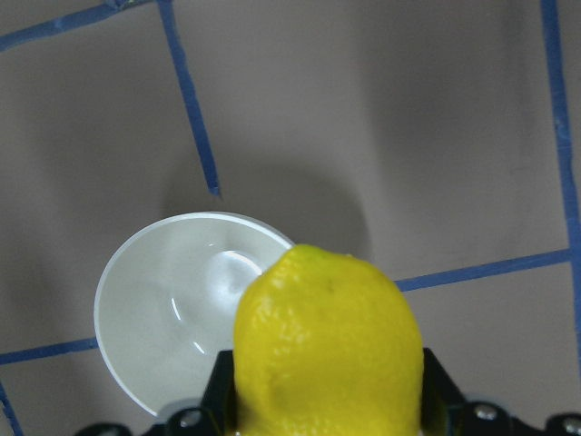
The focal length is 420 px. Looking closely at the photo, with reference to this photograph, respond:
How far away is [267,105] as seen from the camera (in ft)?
0.955

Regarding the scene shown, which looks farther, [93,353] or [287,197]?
[93,353]

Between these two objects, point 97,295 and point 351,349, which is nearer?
point 351,349

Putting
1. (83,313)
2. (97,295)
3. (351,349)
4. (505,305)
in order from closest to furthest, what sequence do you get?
(351,349), (97,295), (505,305), (83,313)

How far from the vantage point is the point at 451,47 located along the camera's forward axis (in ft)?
0.894

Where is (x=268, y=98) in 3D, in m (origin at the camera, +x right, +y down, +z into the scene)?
(-0.016, -0.083, 0.290)

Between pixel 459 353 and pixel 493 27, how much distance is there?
23.3 cm

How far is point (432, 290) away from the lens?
31.4 centimetres

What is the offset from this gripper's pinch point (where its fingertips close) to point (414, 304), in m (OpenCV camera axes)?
(0.080, 0.007, 0.158)

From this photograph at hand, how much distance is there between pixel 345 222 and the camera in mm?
307

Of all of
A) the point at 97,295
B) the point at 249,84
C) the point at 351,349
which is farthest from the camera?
the point at 249,84

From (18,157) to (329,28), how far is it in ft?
0.810

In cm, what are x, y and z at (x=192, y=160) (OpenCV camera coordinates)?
(-7.2, -4.3, 30.6)

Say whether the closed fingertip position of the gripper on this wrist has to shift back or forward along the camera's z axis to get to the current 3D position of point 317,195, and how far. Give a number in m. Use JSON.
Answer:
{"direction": "forward", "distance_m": 0.143}

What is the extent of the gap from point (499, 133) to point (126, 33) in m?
0.262

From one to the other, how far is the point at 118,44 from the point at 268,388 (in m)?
0.265

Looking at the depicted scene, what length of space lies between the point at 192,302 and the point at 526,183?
25.6cm

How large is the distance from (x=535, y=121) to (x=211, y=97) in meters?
0.219

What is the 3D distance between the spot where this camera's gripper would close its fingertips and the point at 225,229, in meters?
0.152

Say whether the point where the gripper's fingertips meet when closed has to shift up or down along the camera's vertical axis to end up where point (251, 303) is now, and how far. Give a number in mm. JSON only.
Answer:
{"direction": "up", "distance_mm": 31}

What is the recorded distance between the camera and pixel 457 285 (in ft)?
1.021

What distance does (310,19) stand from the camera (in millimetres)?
275

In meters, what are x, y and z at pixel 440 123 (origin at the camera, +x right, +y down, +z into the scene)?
(0.101, -0.065, 0.284)

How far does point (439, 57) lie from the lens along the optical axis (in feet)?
0.900

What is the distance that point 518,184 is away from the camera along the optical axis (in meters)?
0.290

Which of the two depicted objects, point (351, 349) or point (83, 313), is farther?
point (83, 313)

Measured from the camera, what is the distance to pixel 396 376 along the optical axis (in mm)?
123
